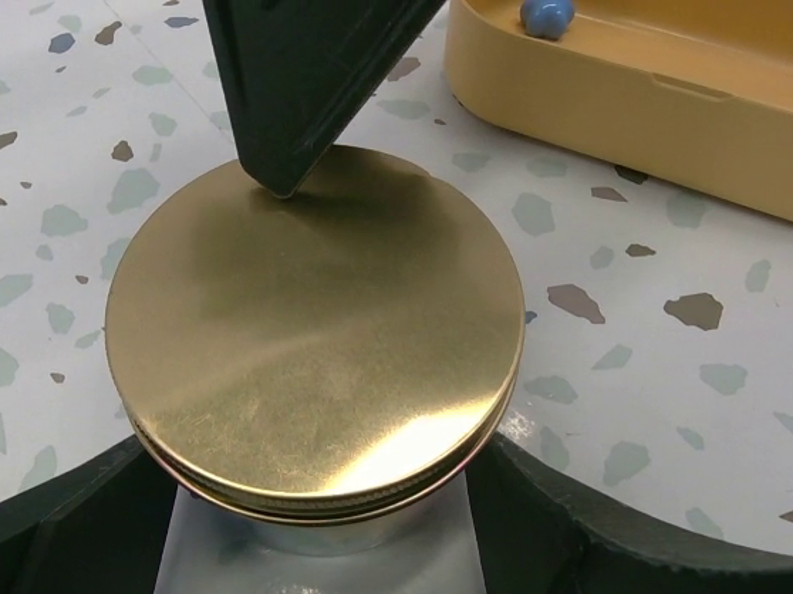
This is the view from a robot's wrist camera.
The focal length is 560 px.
How far sideways must you move the gripper to be aligned with the yellow tray near x=677, y=91?
Answer: 4.5 in to the right
How far does the hand need to go straight ahead to be even with the yellow tray near x=677, y=91?
Answer: 3.9 in
Determine whether the gold lid near x=313, y=348 is within 1 in of the end-effector fingertips.
Answer: No
